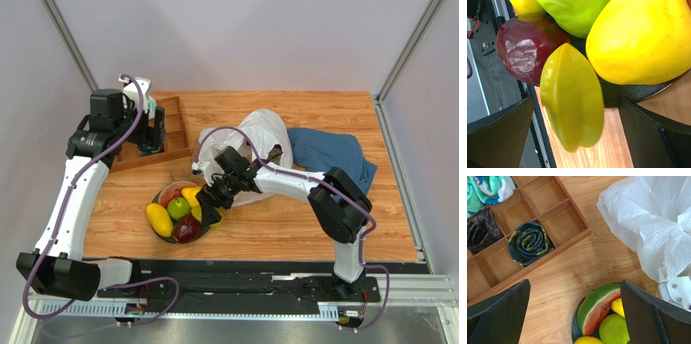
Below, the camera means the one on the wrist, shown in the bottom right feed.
(1) How far from the watermelon slice at column 595, row 306 is the spot at pixel column 549, row 259?
Solution: About 6.1 inches.
(2) How far away from the viewer does the watermelon slice at column 595, row 306 sit?
Solution: Close to 14.0 inches.
(3) What is the range offset of the spot at pixel column 537, row 180 behind the spot at pixel column 666, row 237?
Solution: by 5.6 inches
(4) Find the depth of the spot at pixel column 549, row 259.
Solution: I'd say 16.4 inches.
(5) From the viewpoint of this shot, is the spot at pixel column 537, row 323 under 10 inches away? Answer yes or no.
Solution: no
